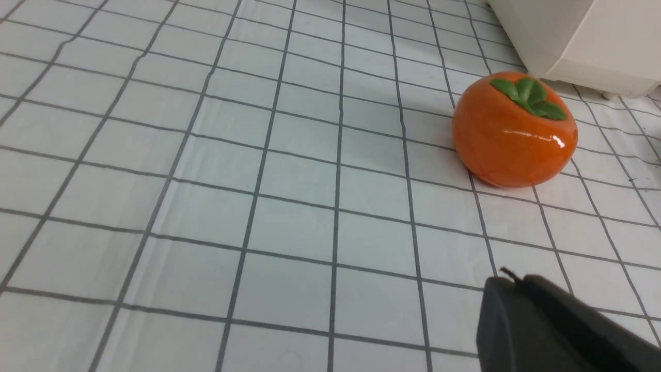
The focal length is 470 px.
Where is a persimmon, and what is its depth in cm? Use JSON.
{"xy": [514, 129], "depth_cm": 27.5}
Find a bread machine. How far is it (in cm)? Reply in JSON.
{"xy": [583, 36], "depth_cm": 37.4}
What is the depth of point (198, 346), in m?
0.188
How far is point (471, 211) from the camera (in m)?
0.289
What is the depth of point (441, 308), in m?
0.232
